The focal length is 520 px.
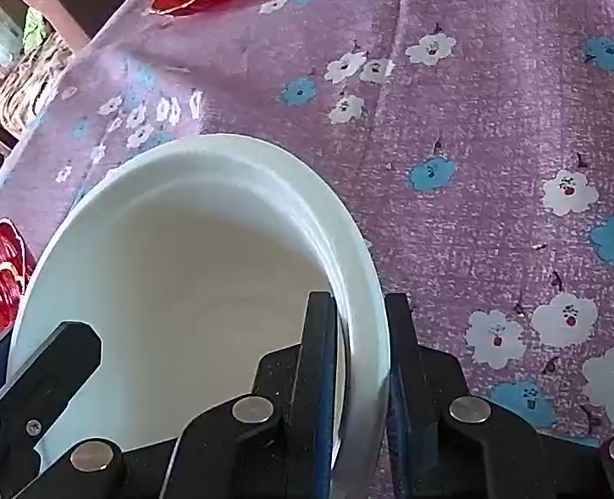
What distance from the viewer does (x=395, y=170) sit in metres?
0.216

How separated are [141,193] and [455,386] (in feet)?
0.371

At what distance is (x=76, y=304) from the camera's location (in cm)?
16.8

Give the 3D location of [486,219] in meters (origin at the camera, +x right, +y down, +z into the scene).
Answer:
(0.065, -0.010, 0.182)

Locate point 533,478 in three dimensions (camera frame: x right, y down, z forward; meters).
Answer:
(0.031, 0.034, 0.064)

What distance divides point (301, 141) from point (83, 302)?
135 mm

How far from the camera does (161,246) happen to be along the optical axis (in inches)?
6.58

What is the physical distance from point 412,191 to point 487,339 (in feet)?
0.234

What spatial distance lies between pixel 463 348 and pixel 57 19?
1560mm

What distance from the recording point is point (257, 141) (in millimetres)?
134

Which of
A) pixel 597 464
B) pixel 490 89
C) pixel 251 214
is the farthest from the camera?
pixel 490 89

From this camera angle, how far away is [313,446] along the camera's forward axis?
0.078 meters

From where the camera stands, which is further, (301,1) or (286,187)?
(301,1)

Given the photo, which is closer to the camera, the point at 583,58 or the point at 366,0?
the point at 583,58

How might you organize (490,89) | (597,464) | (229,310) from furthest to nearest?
(490,89) > (229,310) > (597,464)

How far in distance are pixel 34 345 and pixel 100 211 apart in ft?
0.175

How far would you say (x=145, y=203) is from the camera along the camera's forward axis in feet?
0.527

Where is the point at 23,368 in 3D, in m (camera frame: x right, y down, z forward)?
(-0.083, 0.038, 0.135)

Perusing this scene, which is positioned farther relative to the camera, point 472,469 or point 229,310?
point 229,310

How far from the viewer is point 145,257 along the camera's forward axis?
0.169 m

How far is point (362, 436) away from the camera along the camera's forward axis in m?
0.092

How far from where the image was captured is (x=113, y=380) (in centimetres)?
17.5

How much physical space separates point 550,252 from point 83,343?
0.155m
